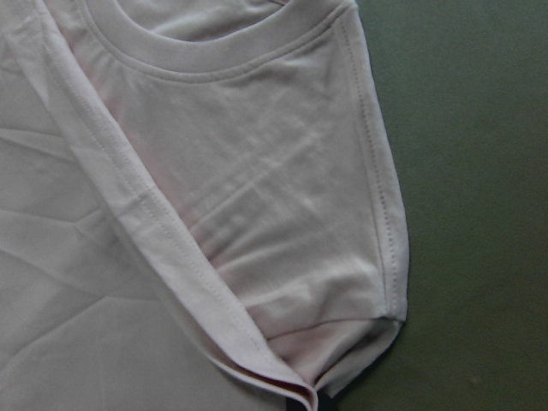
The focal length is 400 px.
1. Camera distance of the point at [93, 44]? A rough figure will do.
0.21 metres
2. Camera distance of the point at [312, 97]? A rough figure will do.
0.17 metres
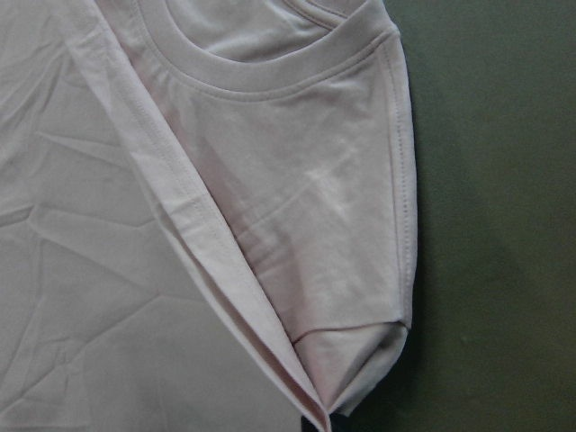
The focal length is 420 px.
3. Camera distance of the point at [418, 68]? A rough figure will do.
0.20 metres
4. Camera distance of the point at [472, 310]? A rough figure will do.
0.18 metres
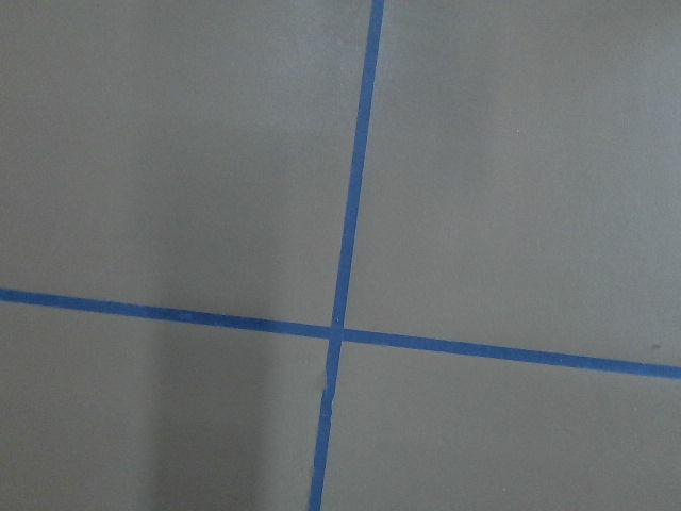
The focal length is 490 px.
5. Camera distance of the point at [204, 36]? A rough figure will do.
0.40 metres
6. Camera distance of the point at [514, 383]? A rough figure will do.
0.39 metres
